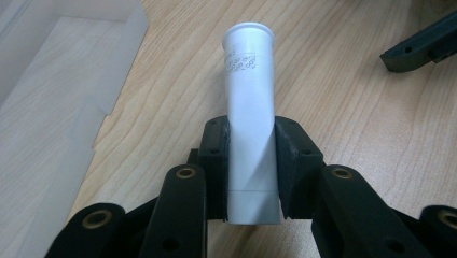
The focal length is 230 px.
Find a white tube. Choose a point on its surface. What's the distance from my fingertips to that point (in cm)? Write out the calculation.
Where the fingertips would meet: pixel (248, 144), depth ≈ 11.4 cm
White tube: pixel (248, 108), depth ≈ 9.3 cm
Forward = object depth - fingertip depth = 9.3 - 11.4 = -2.1 cm
Right of the fingertips ≈ -0.2 cm
Down from the fingertips ≈ -1.6 cm
Total distance = √(forward² + right² + down²) = √((-2.1)² + (-0.2)² + (-1.6)²) = 2.6 cm
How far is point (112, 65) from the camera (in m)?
0.129
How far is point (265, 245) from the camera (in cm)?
10.4
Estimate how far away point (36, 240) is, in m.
0.098
